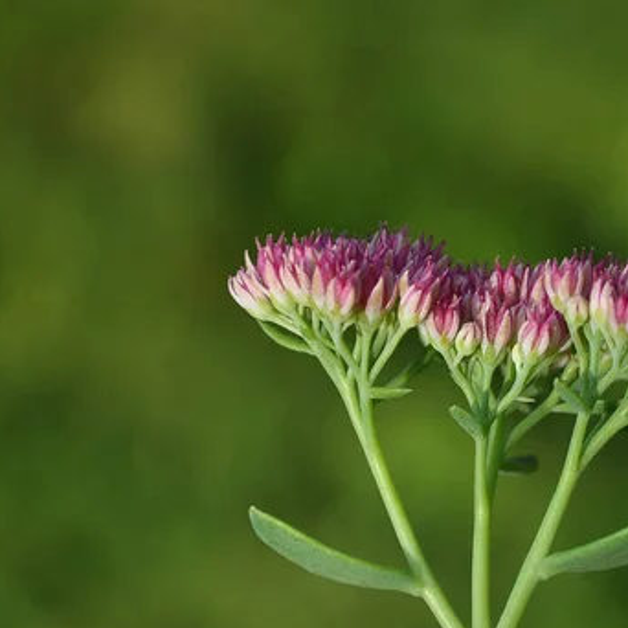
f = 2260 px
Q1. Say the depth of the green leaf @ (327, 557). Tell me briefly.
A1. Relative to the camera, the green leaf @ (327, 557) sits at a depth of 38.8 centimeters.

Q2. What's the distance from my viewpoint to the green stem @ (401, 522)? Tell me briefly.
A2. Relative to the camera, the green stem @ (401, 522) sits at a depth of 38.5 centimeters.

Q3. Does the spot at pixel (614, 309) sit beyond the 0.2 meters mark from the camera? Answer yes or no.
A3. yes

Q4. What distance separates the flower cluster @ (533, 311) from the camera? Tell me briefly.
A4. Seen from the camera, the flower cluster @ (533, 311) lies at a depth of 39.8 centimeters.

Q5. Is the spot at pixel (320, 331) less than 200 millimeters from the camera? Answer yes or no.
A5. no

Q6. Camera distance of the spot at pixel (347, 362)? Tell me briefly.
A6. Relative to the camera, the spot at pixel (347, 362) sits at a depth of 41.0 centimeters.

